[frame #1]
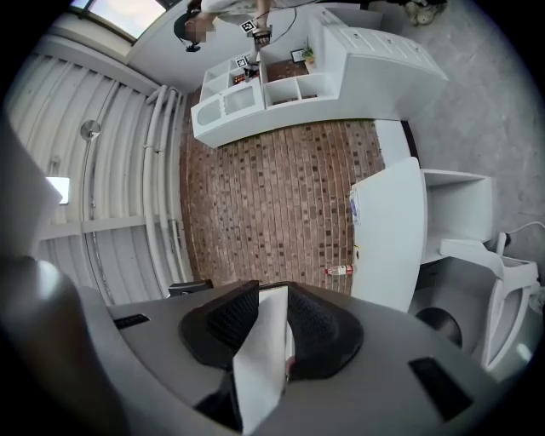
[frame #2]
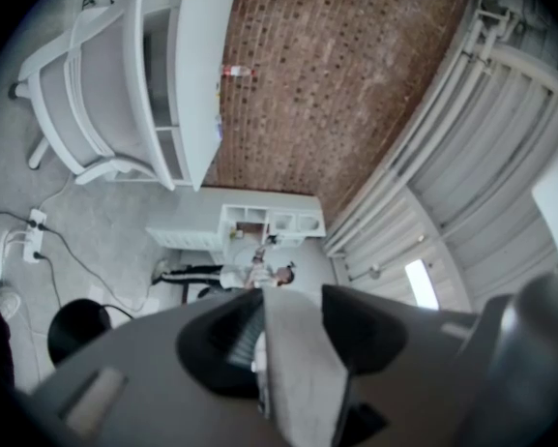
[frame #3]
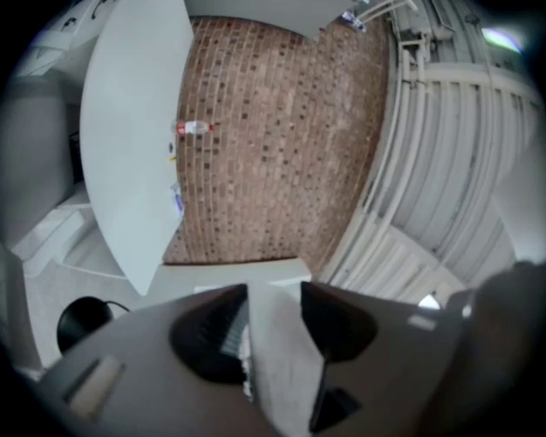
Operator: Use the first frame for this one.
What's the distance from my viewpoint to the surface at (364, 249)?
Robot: 25.7 in from the camera.
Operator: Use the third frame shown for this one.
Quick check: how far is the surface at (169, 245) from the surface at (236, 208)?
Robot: My estimate is 29.3 in.
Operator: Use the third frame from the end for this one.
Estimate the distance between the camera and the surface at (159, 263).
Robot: I'd estimate 39.6 in.
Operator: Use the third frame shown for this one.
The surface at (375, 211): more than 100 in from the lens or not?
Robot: No.
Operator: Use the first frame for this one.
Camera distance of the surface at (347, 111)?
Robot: Close to 28.3 in.
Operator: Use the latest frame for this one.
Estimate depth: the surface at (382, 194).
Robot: Depth: 42.8 in.
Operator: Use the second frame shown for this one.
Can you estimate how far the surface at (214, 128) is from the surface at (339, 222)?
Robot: About 83.5 in apart.
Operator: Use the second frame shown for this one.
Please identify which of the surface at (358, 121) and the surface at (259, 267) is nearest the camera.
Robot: That would be the surface at (358, 121).
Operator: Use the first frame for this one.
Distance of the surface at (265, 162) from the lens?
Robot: Depth: 42.0 in.
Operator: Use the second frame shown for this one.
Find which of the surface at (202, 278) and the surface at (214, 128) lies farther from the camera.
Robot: The surface at (202, 278).
